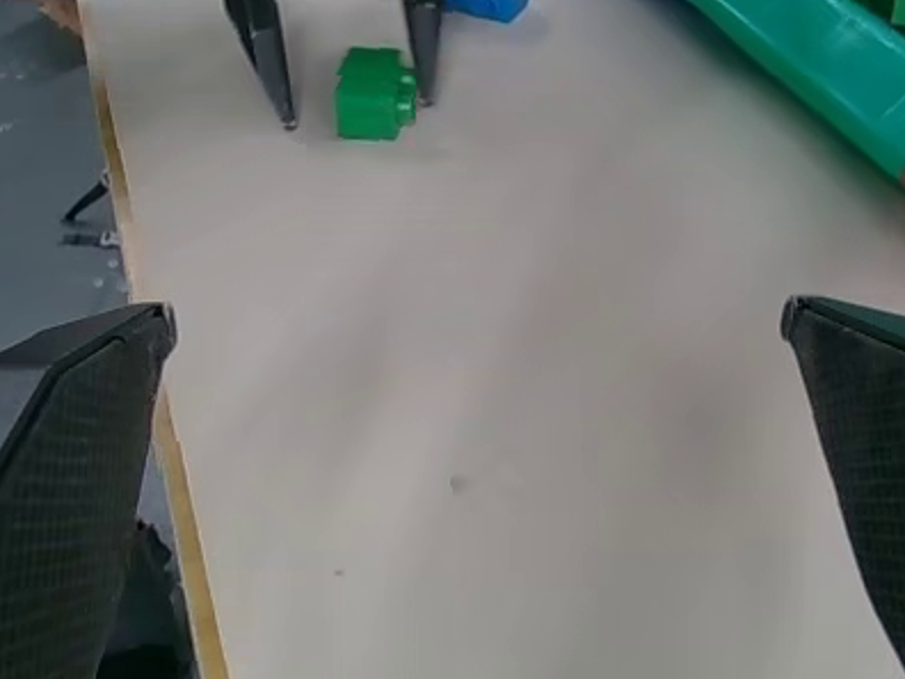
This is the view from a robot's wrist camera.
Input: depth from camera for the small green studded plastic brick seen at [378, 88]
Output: approximately 281 millimeters
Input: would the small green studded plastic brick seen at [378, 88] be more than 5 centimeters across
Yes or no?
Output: no
